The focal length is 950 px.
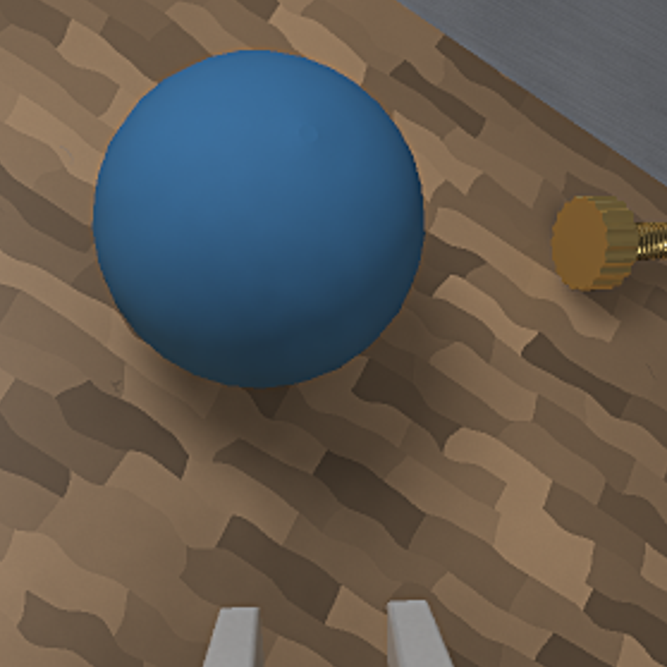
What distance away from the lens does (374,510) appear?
21.7 centimetres

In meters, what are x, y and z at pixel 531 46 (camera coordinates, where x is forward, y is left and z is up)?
(0.287, -0.058, 0.083)

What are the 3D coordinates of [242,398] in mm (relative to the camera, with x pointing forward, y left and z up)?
(216, 21, -15)

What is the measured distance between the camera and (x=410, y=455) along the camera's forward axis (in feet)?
0.737

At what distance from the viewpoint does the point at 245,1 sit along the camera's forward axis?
25.8 centimetres

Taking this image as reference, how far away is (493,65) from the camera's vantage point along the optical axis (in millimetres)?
279

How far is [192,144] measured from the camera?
6.50 inches

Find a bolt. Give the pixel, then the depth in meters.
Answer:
(613, 242), 0.238 meters

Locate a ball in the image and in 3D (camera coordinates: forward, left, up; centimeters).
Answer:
[259, 218], at (16.2, 1.3, 1.9)

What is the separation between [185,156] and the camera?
0.541ft

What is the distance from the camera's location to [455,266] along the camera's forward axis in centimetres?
24.8

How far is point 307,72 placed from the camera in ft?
0.576
